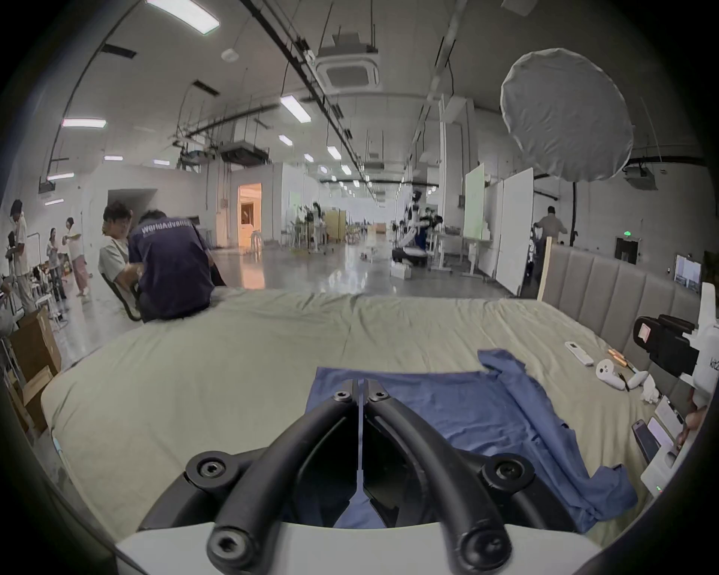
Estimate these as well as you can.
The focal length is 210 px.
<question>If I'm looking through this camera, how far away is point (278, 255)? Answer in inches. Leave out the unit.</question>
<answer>202.1</answer>
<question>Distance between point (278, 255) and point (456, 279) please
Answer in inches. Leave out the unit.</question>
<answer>164.0</answer>
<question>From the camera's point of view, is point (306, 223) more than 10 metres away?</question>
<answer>Nope</answer>
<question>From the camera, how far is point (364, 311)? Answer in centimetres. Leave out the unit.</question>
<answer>83.4</answer>
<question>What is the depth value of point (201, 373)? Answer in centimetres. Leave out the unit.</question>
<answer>41.1</answer>
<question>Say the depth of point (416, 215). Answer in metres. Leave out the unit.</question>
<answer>3.812</answer>
